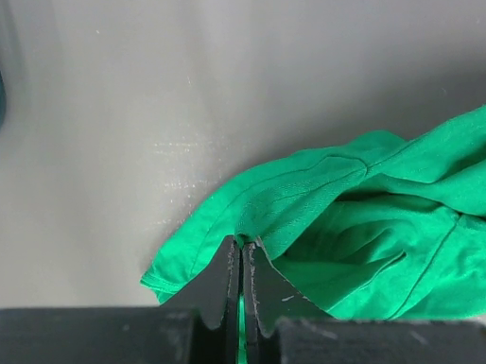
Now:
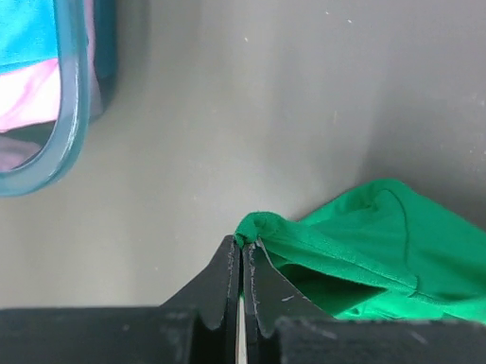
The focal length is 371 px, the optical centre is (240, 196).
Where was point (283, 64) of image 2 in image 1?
[131, 45]
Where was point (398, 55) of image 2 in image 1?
[220, 10]
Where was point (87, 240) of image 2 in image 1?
[19, 254]
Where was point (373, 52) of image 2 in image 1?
[199, 14]
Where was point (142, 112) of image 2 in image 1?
[33, 120]
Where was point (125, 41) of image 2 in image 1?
[3, 59]
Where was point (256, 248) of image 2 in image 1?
on the gripper
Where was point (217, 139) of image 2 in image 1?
[99, 127]
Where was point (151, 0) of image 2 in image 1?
[14, 18]
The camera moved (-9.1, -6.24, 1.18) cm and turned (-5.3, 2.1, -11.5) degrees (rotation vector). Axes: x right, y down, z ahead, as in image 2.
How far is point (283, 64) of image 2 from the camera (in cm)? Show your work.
Same point in image 1: (131, 45)
Lens distortion: small
Corrected for the turn = (131, 45) rotated by (5.3, -2.1, 11.5) degrees = (149, -20)
Shift in x = 149 − 283 = -134 px
Pixels from centre = 149 − 240 = -91 px
Depth = (focal length × move right − pixels from centre × move ahead) ÷ shift = (371 × (-9.1) − (-91) × 1.18) ÷ (-134) = (-3376.1 − (-107.38)) ÷ (-134) = -3268.72 ÷ (-134) = 24.4 cm
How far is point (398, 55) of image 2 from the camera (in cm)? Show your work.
Same point in image 1: (220, 10)
Lens distortion: small
Corrected for the turn = (220, 10) rotated by (5.3, -2.1, 11.5) degrees = (248, -37)
Shift in x = 248 − 398 = -150 px
Pixels from centre = 248 − 240 = 8 px
Depth = (focal length × move right − pixels from centre × move ahead) ÷ shift = (371 × (-9.1) − 8 × 1.18) ÷ (-150) = (-3376.1 − 9.44) ÷ (-150) = -3385.54 ÷ (-150) = 22.6 cm
